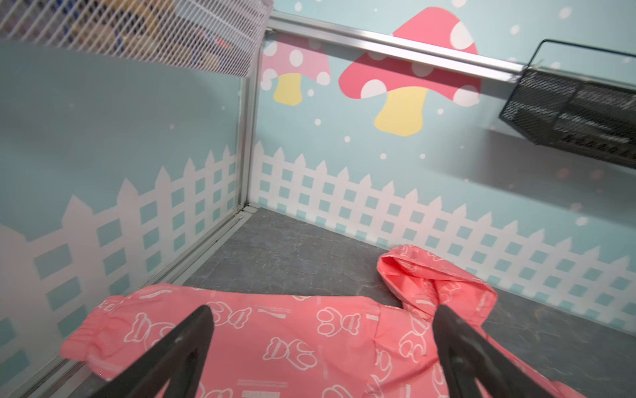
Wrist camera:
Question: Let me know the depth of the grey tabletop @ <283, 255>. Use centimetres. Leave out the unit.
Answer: 47.6

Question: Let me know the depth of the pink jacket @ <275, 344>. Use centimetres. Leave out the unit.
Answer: 30.7

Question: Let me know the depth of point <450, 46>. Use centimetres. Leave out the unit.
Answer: 45.3

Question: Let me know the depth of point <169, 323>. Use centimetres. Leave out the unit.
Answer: 29.3

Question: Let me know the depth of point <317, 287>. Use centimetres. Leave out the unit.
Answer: 42.5

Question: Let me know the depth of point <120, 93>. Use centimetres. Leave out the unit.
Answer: 28.8

